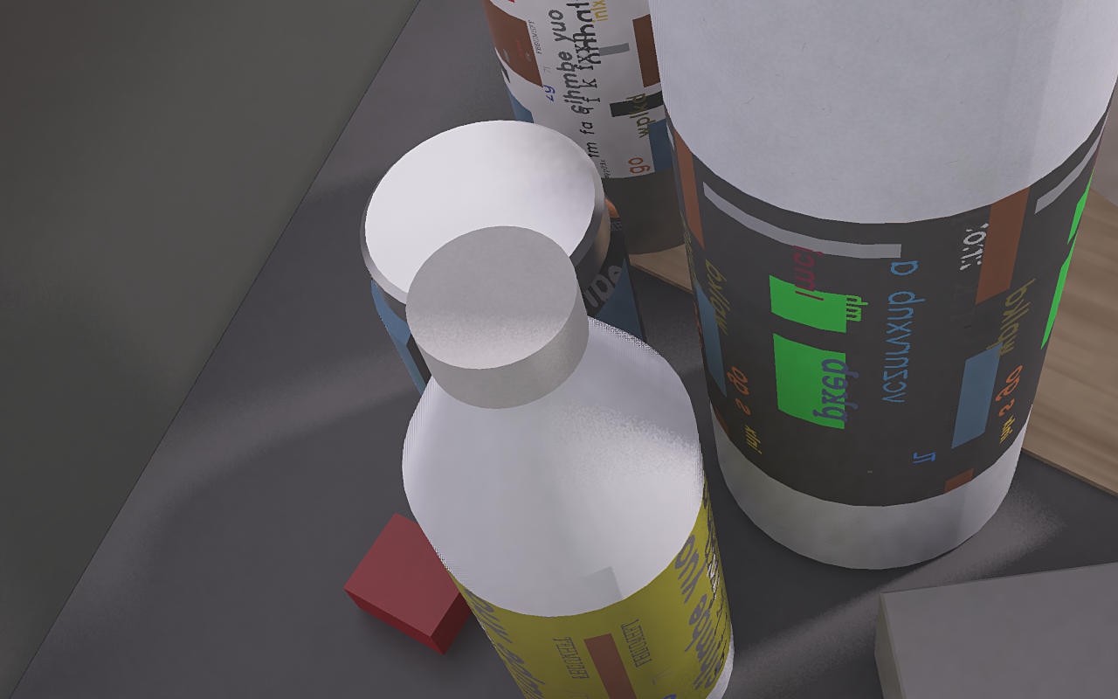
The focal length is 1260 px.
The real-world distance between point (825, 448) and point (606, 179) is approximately 134 mm.
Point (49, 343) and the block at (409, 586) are 203 mm apart.
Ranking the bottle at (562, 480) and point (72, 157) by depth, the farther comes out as point (72, 157).
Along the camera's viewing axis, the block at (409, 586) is 362 mm out.
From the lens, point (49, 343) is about 478 mm away.
